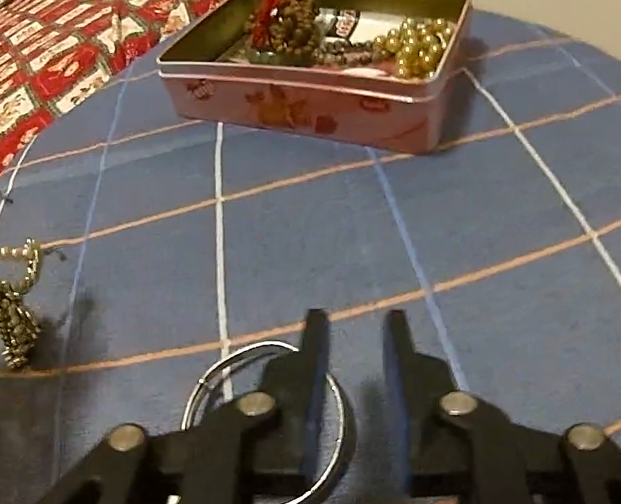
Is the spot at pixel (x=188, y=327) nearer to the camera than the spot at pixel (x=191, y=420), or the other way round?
the spot at pixel (x=191, y=420)
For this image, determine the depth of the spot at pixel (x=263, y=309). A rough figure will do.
189 millimeters
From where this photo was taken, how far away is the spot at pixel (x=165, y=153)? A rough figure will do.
271 millimeters
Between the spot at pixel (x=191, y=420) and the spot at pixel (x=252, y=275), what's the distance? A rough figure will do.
75 millimeters
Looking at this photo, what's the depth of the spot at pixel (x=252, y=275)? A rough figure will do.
202 millimeters
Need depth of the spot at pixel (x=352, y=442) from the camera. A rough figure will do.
147 millimeters
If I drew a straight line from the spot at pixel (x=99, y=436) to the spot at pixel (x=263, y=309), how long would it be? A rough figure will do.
99 millimeters
